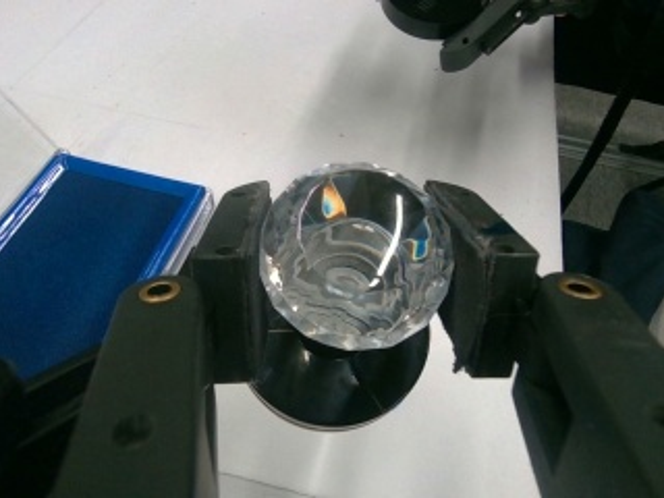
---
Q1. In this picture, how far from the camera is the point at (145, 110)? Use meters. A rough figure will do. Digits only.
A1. 0.28

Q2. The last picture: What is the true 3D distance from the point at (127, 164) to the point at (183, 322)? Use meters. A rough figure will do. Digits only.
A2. 0.21

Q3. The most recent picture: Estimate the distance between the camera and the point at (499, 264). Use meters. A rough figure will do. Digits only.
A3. 0.08

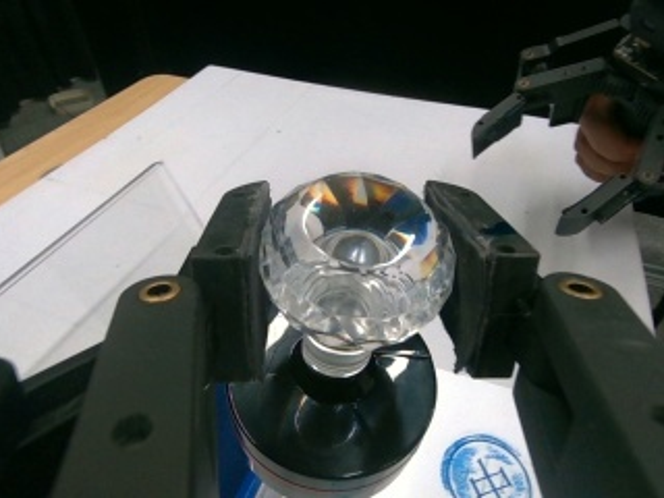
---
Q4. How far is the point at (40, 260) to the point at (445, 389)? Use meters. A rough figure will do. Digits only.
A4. 0.22

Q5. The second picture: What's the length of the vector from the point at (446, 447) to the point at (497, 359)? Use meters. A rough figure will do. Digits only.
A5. 0.16

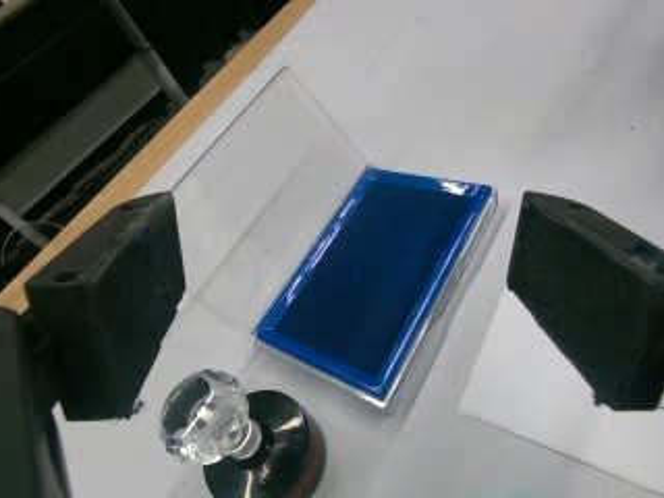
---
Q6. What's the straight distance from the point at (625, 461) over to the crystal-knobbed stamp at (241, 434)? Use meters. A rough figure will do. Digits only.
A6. 0.14

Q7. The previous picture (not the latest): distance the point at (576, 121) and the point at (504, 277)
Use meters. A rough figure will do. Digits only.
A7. 0.26

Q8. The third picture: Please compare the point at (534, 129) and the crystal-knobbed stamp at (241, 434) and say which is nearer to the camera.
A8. crystal-knobbed stamp at (241, 434)

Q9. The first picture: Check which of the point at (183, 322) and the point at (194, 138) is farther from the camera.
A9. point at (194, 138)

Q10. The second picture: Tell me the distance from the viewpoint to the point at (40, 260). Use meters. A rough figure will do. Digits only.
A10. 0.20

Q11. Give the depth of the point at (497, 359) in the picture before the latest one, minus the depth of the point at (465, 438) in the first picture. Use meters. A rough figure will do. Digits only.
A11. -0.09

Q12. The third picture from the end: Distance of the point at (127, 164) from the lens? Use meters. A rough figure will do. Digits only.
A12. 0.25

